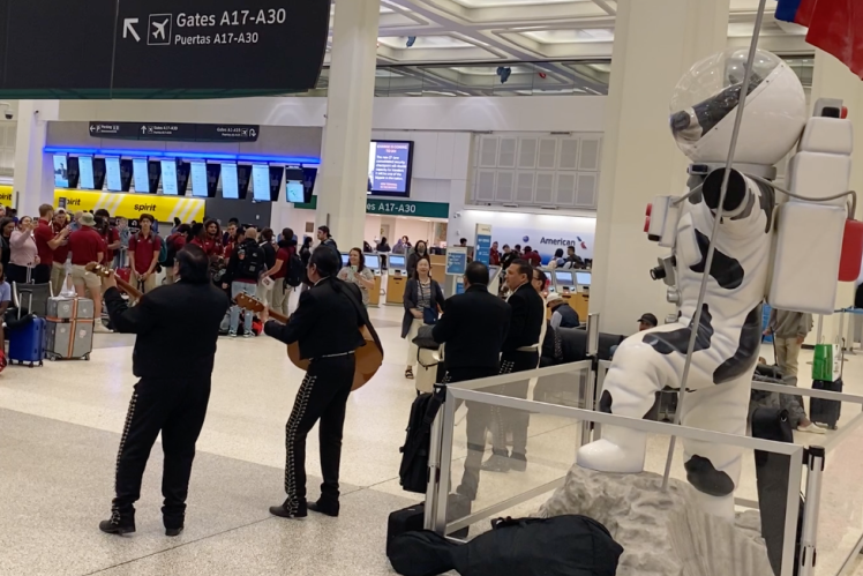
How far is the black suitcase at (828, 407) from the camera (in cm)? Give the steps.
Edges: (837, 379), (833, 429)
Real size: about 28.5 cm
Size in the image = sqrt((837 - 833)^2 + (429 - 379)^2) = 50 px
Focal length: about 970 px
Depth = focal length * real size / size in the image = 970 * 28.5 / 50 = 552.9 cm
